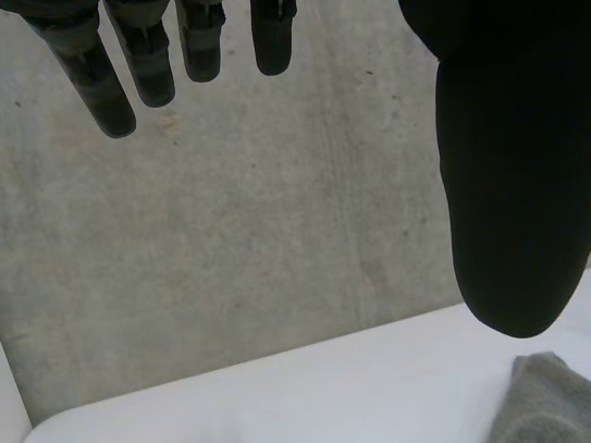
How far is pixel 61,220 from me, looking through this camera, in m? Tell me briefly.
The camera sees pixel 61,220 at a depth of 0.628 metres.

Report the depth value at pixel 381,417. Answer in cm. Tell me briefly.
Along the camera's viewing axis, pixel 381,417 is 50.8 centimetres out.

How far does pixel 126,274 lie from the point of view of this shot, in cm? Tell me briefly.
The z-distance from the camera to pixel 126,274 is 65.8 centimetres.

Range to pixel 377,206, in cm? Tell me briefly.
From where the picture was taken, pixel 377,206 is about 72.5 centimetres away.

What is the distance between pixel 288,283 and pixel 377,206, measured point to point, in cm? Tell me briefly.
The real-world distance between pixel 288,283 and pixel 377,206 is approximately 19.7 centimetres.

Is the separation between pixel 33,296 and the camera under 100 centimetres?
yes

